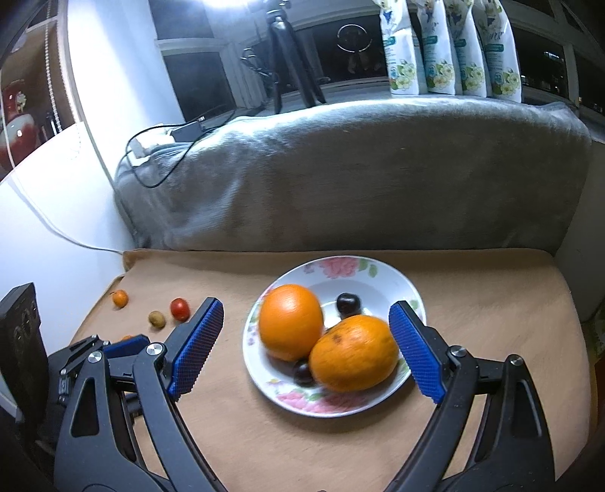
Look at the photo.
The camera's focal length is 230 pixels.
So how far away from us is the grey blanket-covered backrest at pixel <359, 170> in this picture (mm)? Approx. 223 mm.
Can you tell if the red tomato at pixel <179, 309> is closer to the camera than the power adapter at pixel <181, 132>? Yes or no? Yes.
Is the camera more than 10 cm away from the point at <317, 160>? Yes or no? Yes.
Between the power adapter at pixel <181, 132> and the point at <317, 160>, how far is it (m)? Approx. 0.301 m.
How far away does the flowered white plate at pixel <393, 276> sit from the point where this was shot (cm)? Approx. 23.2 cm.
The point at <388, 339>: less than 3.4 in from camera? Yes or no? No.
